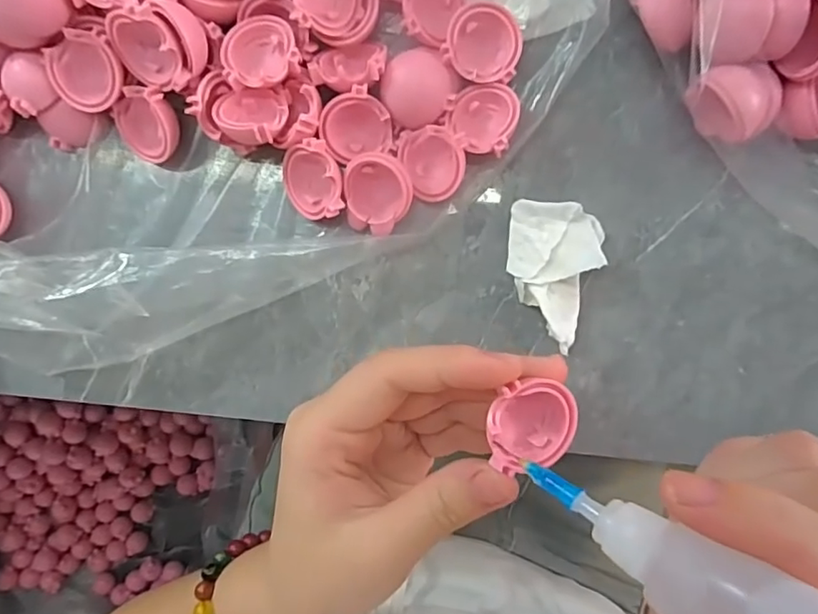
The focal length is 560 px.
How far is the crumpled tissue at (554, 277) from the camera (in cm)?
23.5
